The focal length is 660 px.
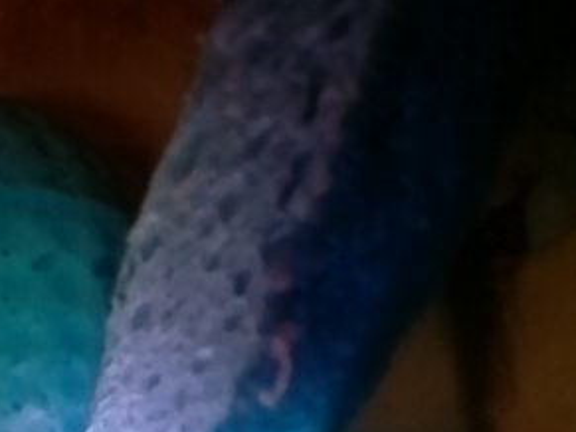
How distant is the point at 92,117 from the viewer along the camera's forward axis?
8.3cm

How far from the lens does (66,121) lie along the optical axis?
83 millimetres

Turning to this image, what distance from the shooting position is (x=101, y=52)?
0.276 feet

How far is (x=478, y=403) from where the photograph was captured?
0.278 feet

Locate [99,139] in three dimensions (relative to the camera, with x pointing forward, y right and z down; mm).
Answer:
(83, -24, -10)

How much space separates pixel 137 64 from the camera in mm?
85

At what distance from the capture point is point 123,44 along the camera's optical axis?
0.084 m

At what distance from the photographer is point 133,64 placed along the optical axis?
0.085 meters

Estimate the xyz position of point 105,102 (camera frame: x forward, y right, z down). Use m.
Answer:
(0.084, -0.023, -0.015)

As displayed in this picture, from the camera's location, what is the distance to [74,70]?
8.4cm

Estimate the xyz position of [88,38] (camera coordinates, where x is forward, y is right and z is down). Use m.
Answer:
(0.084, -0.025, -0.023)

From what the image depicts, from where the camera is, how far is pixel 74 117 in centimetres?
8.3
